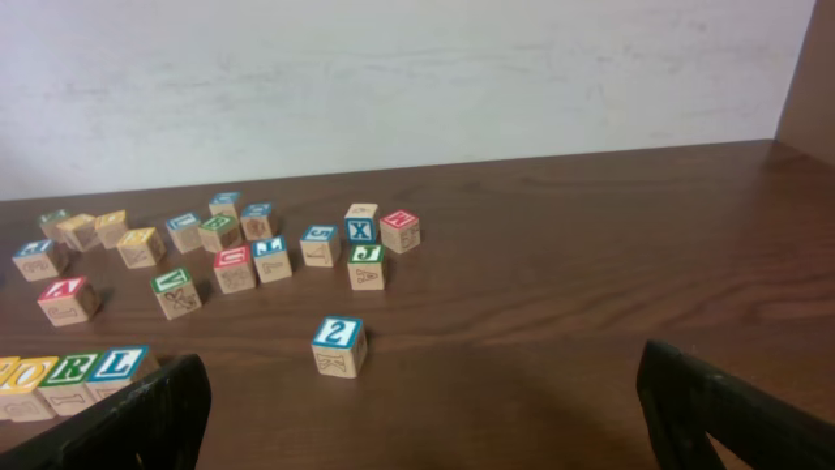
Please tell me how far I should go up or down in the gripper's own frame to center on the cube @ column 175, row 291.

Down: 12.4 centimeters

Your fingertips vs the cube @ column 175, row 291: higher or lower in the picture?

Lower

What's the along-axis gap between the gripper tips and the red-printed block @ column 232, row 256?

27.4 centimeters

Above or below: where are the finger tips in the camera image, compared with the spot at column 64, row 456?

Above

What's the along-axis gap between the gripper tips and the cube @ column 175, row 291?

23.3 centimeters

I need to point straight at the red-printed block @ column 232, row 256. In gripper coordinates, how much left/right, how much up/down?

Left: 16.9 centimeters, down: 11.2 centimeters

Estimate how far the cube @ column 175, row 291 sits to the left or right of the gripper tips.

Left: 20.5 centimeters

